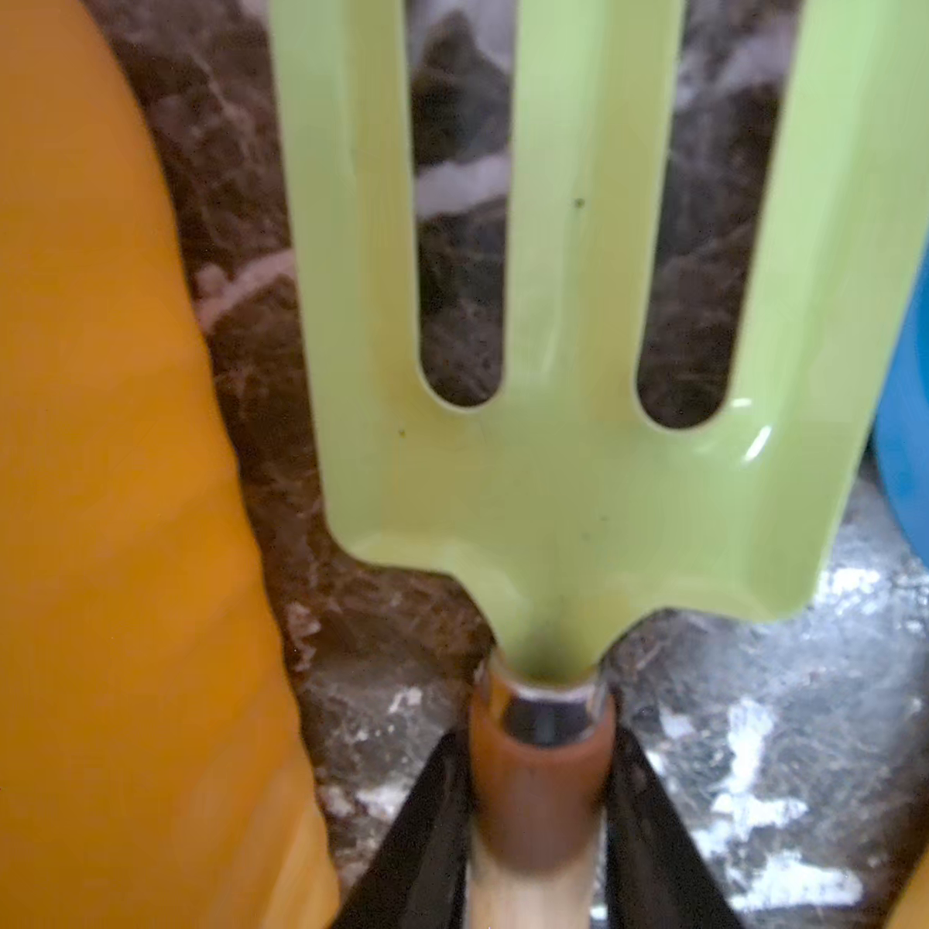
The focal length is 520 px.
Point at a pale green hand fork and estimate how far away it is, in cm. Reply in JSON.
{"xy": [592, 517], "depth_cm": 7.7}
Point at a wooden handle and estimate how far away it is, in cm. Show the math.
Location: (536, 788)
Endpoints: (473, 793), (601, 795)
Size in pixels = sqrt((601 - 473)**2 + (795 - 793)**2) = 128 px
Actual size ~ 2.0 cm
Distance = focal length * actual size / size in pixels = 520 * 2.0 / 128 = 8.1 cm
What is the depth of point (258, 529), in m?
0.090
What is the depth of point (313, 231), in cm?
6.8
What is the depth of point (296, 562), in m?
0.092
